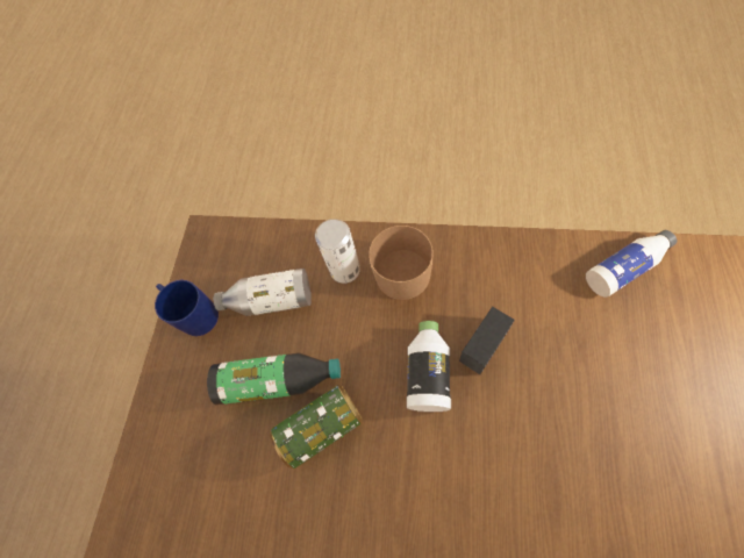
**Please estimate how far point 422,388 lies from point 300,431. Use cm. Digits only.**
18.1

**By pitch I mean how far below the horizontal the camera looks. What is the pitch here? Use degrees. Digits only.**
65

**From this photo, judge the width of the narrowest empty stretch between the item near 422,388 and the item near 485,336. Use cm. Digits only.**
1.6

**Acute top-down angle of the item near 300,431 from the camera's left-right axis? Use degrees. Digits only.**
32

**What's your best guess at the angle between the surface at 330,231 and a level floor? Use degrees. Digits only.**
0

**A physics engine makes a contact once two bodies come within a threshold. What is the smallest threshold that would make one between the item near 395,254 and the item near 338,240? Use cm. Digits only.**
2.5

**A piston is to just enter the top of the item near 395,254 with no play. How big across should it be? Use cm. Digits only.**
9.8

